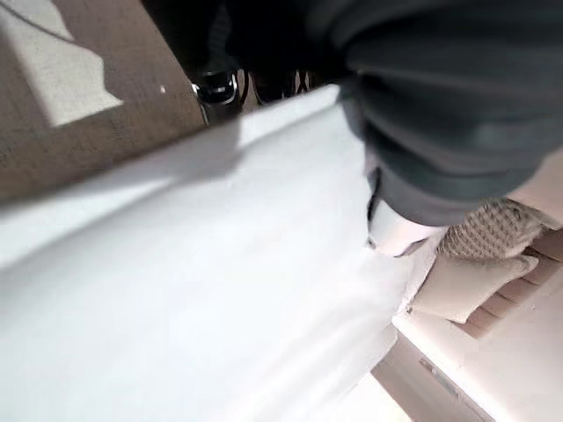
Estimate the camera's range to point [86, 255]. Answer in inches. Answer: Maybe 2.6 in.
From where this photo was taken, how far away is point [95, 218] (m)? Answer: Approximately 0.065 m.
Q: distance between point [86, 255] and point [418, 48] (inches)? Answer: Roughly 3.6 in in a straight line.
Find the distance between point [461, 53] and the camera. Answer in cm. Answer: Roughly 5.8 cm from the viewpoint.
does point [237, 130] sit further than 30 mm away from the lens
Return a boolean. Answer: True
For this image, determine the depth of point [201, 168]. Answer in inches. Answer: Estimated at 3.0 in.
